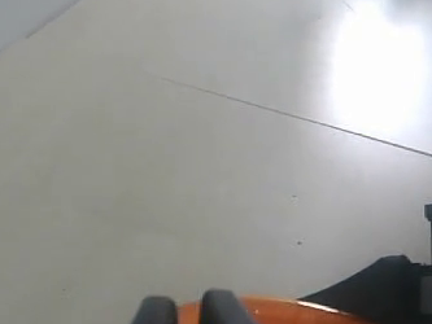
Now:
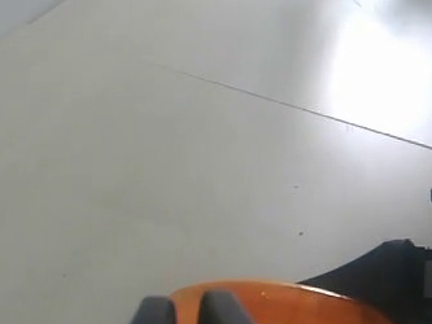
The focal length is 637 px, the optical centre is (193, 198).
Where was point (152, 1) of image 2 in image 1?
[148, 12]
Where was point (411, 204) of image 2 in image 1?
[409, 212]
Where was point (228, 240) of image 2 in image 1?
[228, 251]
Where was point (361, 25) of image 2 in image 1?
[356, 32]
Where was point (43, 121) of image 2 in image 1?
[41, 134]
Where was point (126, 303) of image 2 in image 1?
[126, 317]
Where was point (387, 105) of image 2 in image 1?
[383, 112]
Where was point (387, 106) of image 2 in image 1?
[383, 113]
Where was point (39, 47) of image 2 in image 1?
[36, 60]
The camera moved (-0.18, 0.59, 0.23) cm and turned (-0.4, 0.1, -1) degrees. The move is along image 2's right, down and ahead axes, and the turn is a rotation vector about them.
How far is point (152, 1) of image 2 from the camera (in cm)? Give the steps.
Same point in image 1: (148, 12)
Lens distortion: small
With the camera's turn undone = (148, 12) rotated by (0.4, -0.1, 1) degrees = (150, 6)
Shift in y = 6 − 1 = 5 px, too small to triangulate
Estimated depth ≈ 83.9 cm
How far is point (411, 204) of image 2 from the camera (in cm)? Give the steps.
Same point in image 1: (409, 212)
Lens distortion: small
With the camera's turn undone = (409, 212) rotated by (0.4, -0.1, 1) degrees = (407, 211)
Shift in y = 211 − 204 = 7 px, too small to triangulate
Estimated depth ≈ 58.4 cm
